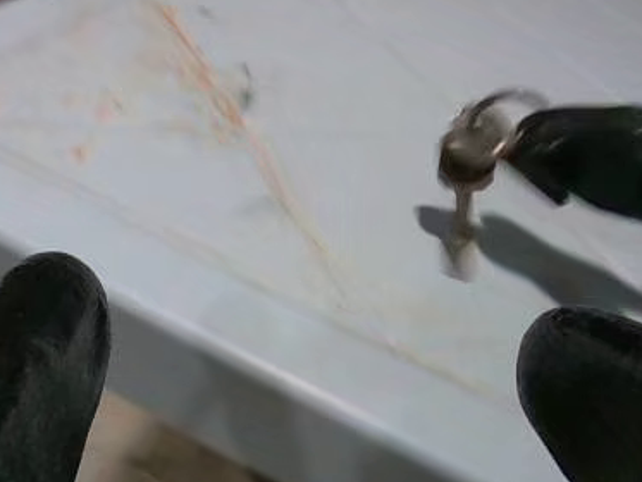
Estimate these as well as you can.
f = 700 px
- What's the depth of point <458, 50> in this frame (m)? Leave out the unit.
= 0.379
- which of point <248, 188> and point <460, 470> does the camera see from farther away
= point <248, 188>
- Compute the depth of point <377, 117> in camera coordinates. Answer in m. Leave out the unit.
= 0.302
